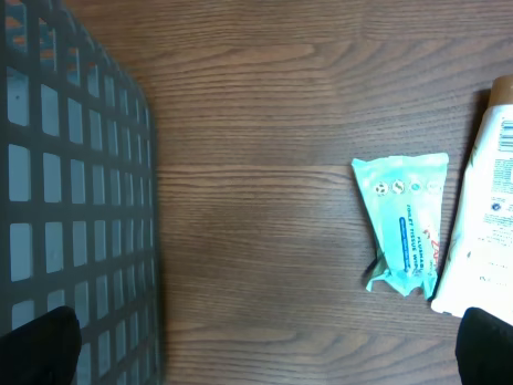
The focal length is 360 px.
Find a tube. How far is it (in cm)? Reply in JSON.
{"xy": [485, 282], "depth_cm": 30.6}
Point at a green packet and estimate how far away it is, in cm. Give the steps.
Pixel: (399, 180)
Edges: (399, 157), (408, 293)
Apparent span = sqrt((408 - 399)^2 + (293 - 157)^2) = 136 px
Actual span ≈ 12.1 cm
Depth = focal length * actual span / apparent span = 360 * 12.1 / 136 = 32.0 cm
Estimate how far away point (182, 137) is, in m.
0.377
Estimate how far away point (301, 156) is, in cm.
35.8
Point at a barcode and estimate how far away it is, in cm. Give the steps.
Pixel: (510, 125)
Edges: (506, 152), (510, 121)
Apparent span = sqrt((510 - 506)^2 + (152 - 121)^2) = 31 px
Actual span ≈ 2.5 cm
Depth = focal length * actual span / apparent span = 360 * 2.5 / 31 = 29.0 cm
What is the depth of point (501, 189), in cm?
29.9
